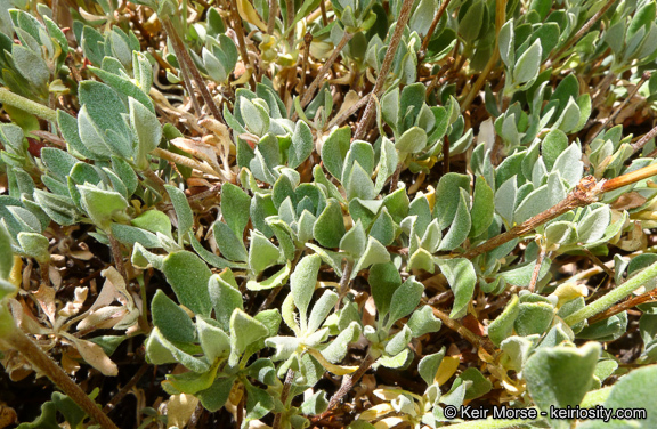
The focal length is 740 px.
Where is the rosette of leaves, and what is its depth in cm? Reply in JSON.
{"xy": [212, 340], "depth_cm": 13.6}
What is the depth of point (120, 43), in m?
0.196
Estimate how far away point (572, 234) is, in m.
0.161
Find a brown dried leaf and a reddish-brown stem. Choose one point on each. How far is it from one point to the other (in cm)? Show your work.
Brown dried leaf: pixel (95, 356), depth ≈ 16.8 cm
Reddish-brown stem: pixel (189, 66), depth ≈ 18.7 cm
Offset across the image ≈ 7.2 cm
Depth offset = 18.7 - 16.8 = 1.9 cm
Distance = √(offset across the image² + depth offset²) = √(7.2² + 1.9²) = 7.4 cm
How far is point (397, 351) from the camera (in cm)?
15.3
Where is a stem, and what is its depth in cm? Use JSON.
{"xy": [562, 207], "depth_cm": 14.7}
